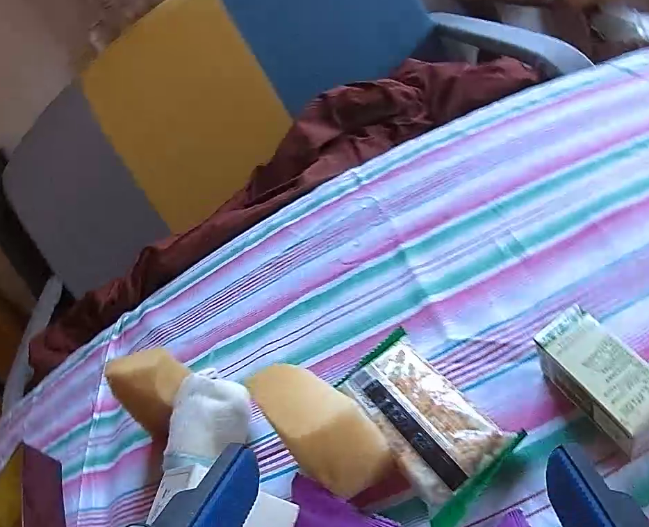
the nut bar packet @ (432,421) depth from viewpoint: 19.4 cm
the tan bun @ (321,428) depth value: 18.1 cm
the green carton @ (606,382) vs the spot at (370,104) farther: the spot at (370,104)
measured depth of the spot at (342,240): 37.5 cm
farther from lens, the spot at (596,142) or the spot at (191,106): the spot at (191,106)
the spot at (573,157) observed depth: 30.8 cm
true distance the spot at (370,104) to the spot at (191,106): 47.9 cm
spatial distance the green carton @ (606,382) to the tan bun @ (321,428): 12.9 cm
